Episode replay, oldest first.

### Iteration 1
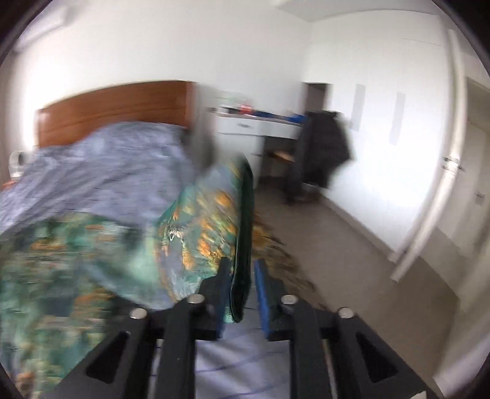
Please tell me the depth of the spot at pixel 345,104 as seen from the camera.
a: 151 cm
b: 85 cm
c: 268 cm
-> a
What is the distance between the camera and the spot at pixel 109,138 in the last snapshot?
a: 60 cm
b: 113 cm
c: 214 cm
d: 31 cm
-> b
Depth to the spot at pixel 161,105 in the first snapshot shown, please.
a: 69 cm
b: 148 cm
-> b

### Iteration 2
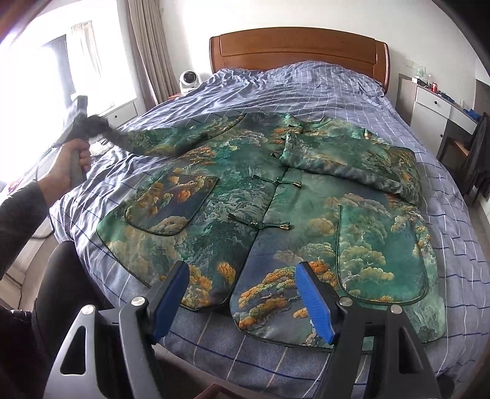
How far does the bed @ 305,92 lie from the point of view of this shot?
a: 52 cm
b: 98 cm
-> b
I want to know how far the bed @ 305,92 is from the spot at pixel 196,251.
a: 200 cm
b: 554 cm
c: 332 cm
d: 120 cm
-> d
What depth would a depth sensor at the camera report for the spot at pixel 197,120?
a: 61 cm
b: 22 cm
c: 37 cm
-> a
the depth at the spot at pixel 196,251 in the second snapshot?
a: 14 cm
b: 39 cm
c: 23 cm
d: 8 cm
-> c
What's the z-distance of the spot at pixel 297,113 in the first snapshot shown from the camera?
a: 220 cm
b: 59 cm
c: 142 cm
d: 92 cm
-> a

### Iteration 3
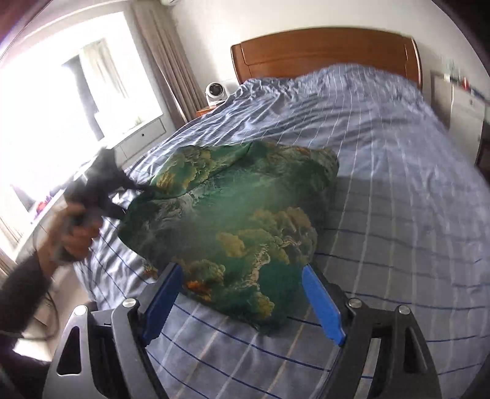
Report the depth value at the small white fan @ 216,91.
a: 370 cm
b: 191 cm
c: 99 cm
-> b

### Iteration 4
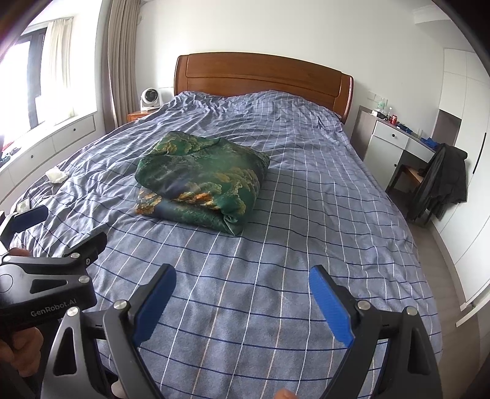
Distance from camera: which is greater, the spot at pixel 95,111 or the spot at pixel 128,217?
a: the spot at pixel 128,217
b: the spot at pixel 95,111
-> b
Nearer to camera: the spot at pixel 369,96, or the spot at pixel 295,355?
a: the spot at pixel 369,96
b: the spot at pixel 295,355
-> b
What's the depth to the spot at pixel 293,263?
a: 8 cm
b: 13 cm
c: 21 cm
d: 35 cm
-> d
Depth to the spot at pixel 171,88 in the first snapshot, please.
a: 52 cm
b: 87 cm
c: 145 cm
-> c
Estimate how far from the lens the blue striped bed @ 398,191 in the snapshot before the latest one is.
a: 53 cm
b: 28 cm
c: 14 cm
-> b
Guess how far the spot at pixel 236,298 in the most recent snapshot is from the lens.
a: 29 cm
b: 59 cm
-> a
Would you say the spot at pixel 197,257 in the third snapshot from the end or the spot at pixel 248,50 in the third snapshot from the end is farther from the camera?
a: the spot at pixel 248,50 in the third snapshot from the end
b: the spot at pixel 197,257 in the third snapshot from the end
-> a
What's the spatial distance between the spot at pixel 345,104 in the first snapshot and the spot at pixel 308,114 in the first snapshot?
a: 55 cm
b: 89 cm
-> a
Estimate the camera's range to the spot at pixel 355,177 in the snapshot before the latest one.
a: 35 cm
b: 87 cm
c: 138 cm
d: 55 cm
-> a
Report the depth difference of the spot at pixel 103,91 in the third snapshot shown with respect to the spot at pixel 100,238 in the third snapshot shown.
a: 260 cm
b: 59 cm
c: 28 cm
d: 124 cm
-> d
